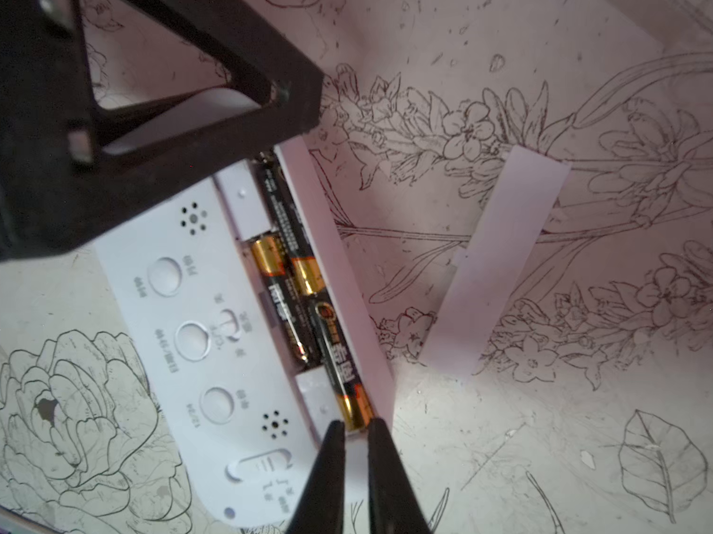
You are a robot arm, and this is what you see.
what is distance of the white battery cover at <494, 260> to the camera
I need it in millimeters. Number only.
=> 134
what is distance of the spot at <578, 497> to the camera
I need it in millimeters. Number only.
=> 146
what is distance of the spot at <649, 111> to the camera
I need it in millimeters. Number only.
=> 122
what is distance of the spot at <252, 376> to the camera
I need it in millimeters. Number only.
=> 108
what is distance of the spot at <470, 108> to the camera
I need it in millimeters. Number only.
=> 130
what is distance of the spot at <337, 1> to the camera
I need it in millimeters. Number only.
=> 132
